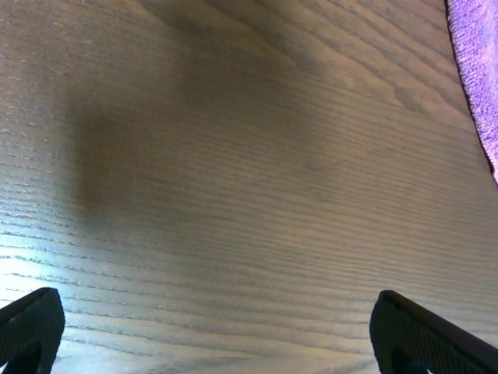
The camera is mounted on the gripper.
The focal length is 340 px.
Should you shift left or right to be lined up with the cloth at x=496, y=26? right
distance camera the cloth at x=496, y=26
[m] approximately 0.257m
wrist camera vertical offset from the gripper axis to the cloth at x=496, y=26
[m] up by 0.071m
